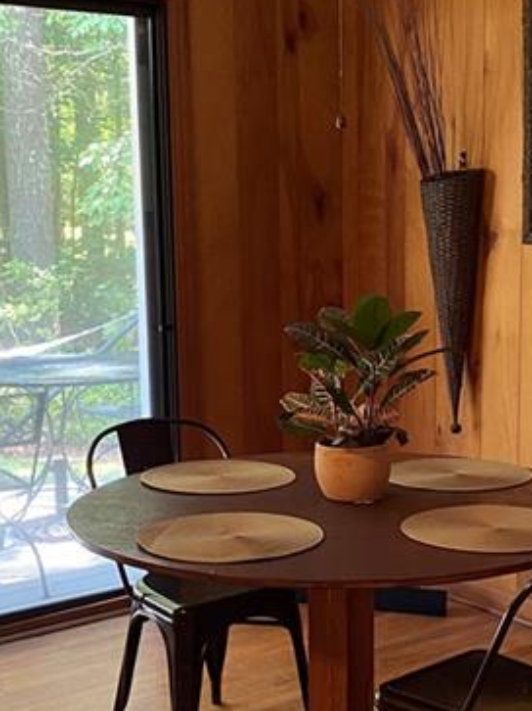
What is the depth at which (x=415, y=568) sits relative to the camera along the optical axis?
2.18 metres

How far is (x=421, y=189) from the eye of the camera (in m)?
4.05

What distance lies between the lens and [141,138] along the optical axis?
401cm

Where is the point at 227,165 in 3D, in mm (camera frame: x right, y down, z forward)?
(-135, -674, 4146)

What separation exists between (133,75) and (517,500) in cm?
211

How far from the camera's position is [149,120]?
4.00 metres

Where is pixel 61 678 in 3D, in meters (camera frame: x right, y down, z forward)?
(-0.60, 0.95, 3.48)

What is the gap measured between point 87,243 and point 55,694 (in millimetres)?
1442

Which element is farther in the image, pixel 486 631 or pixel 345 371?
pixel 486 631

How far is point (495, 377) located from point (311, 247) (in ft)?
2.86

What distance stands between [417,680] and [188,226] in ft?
6.87

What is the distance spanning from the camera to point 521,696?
2.31 meters

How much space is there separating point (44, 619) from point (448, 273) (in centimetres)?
177

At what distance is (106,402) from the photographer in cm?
404

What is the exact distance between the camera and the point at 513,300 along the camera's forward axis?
3884 millimetres

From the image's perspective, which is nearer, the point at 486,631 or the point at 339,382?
the point at 339,382

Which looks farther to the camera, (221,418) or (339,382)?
(221,418)

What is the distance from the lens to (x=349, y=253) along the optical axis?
14.5 ft

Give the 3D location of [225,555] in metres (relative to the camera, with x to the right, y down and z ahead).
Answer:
(-0.08, 0.38, 2.26)

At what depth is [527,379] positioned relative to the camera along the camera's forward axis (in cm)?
388

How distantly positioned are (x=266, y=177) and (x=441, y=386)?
38.7 inches

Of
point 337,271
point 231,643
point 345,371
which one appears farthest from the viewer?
point 337,271

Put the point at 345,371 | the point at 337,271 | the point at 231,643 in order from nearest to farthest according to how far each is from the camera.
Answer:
the point at 345,371, the point at 231,643, the point at 337,271
